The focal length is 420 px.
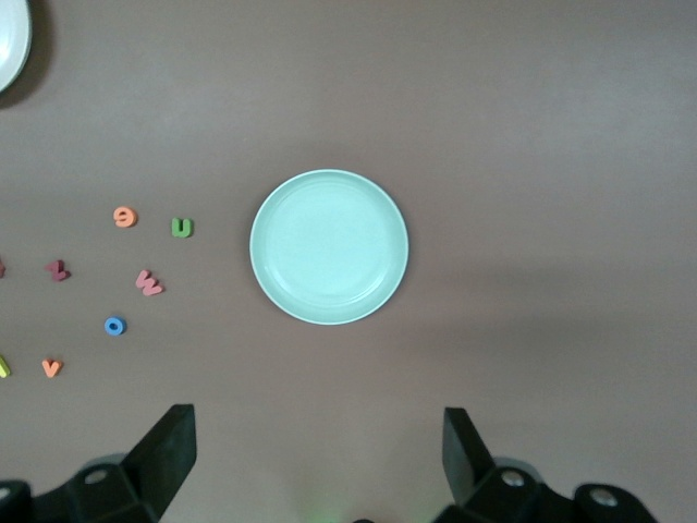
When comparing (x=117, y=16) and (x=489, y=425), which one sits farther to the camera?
(x=489, y=425)

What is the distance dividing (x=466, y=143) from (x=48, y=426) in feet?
2.334

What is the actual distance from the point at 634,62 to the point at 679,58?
0.053 m

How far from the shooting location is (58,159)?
53.0 cm

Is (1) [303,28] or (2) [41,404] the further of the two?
(2) [41,404]

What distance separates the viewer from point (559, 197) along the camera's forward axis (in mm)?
544

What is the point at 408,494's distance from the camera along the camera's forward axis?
638 mm

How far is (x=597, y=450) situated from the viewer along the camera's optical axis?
0.622m

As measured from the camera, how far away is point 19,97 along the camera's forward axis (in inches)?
20.24

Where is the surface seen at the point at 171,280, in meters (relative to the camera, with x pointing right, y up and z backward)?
(-0.241, -0.023, -0.564)

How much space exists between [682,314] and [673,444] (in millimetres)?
203

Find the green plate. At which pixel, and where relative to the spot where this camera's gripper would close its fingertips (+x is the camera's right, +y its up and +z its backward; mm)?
(328,246), offset (-19, 81, -388)

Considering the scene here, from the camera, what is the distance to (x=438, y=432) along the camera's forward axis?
615mm

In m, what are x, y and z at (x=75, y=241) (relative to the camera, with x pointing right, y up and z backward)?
(-0.364, 0.029, -0.552)

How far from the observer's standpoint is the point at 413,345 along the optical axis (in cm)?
58.6

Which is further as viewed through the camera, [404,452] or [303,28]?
[404,452]

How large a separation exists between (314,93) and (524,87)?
10.18 inches

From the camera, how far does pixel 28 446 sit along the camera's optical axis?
0.618 metres
